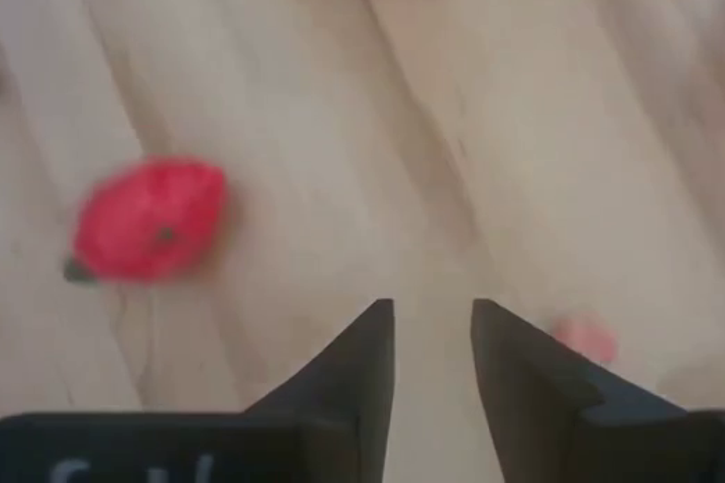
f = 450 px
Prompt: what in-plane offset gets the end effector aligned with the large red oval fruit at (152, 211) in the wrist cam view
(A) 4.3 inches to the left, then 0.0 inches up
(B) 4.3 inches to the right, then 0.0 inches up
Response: A

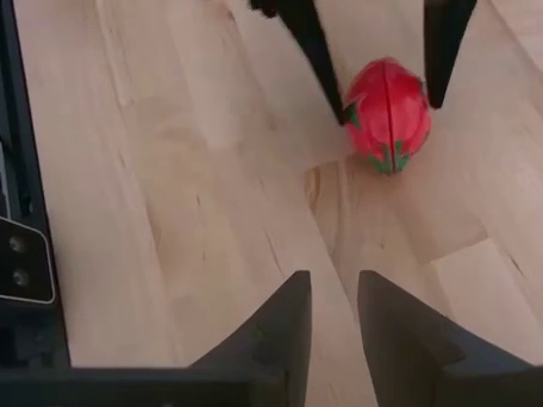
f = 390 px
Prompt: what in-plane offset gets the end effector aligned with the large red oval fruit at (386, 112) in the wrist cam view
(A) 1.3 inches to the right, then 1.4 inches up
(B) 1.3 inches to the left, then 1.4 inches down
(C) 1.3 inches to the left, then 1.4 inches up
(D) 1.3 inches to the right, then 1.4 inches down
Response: A

